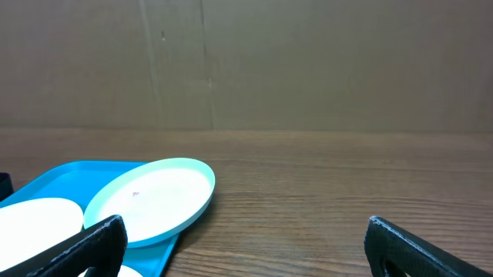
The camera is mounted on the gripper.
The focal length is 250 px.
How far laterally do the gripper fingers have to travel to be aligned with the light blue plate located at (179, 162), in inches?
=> 4.6 left
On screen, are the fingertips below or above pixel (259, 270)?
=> Above
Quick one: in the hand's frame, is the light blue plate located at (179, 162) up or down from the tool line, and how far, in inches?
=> 5.9 down
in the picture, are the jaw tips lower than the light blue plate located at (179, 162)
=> Yes
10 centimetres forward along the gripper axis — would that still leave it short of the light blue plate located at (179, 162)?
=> Yes
